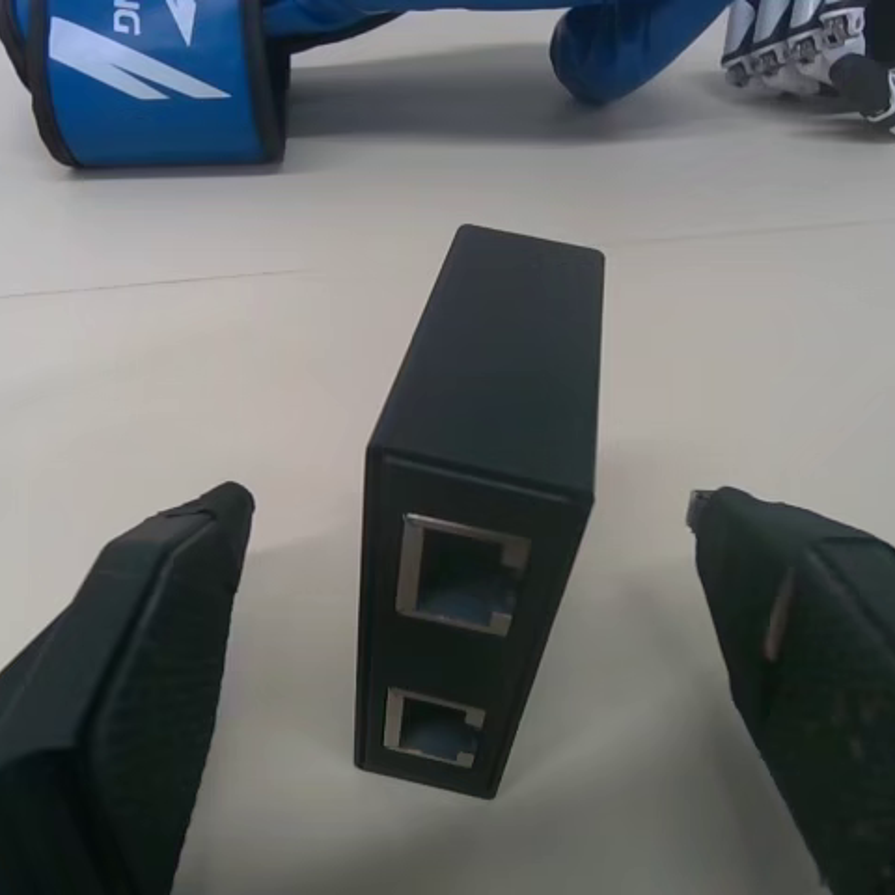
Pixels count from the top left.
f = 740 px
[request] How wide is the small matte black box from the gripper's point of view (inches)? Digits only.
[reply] 0.8
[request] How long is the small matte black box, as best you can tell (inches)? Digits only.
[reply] 3.1
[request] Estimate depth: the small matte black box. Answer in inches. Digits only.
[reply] 2.7
